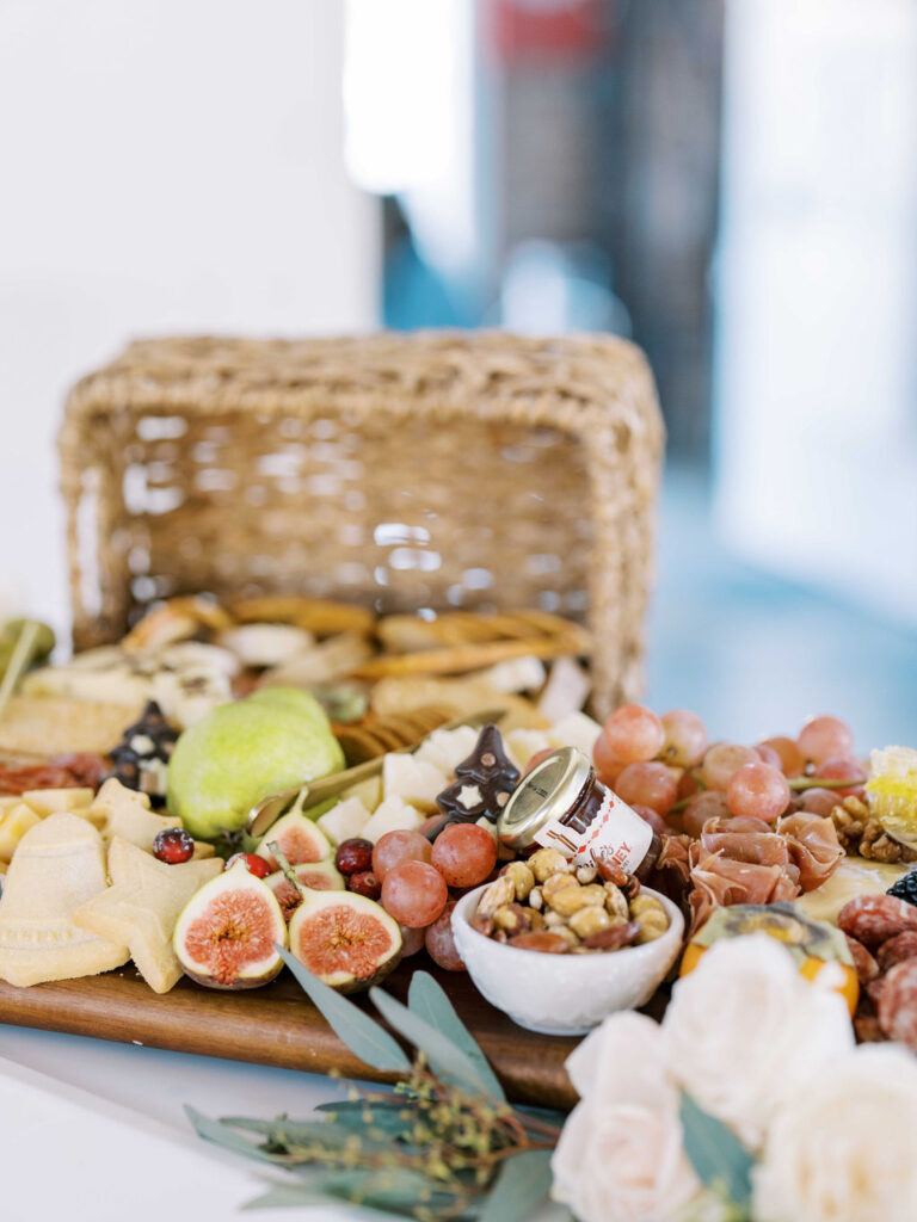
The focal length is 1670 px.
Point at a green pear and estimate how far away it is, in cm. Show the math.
Pixel: (246, 761)
Endpoints: (167, 802), (326, 718)
Apparent size = sqrt((326 - 167)^2 + (802 - 718)^2) = 180 px
Actual size ≈ 8.4 cm
Distance from the camera = focal length * actual size / apparent size = 1670 * 8.4 / 180 = 77.9 cm
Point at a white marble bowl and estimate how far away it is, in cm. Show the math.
Pixel: (565, 974)
Endpoints: (469, 971), (663, 976)
Apparent size = sqrt((663 - 469)^2 + (976 - 971)^2) = 194 px
Actual size ≈ 7.0 cm
Distance from the camera = focal length * actual size / apparent size = 1670 * 7.0 / 194 = 60.3 cm
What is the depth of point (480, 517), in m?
1.099
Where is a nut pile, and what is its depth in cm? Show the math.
Pixel: (566, 907)
Endpoints: (480, 902), (666, 917)
Apparent size = sqrt((666 - 480)^2 + (917 - 902)^2) = 187 px
Actual size ≈ 6.9 cm
Distance from the camera = focal length * actual size / apparent size = 1670 * 6.9 / 187 = 61.6 cm
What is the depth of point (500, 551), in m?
1.102
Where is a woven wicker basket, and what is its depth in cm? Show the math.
Pixel: (371, 479)
Endpoints: (63, 469), (656, 489)
Apparent size = sqrt((656 - 63)^2 + (489 - 469)^2) = 593 px
Actual size ≈ 38.6 cm
Distance from the camera = focal length * actual size / apparent size = 1670 * 38.6 / 593 = 108.7 cm
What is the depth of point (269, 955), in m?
0.661
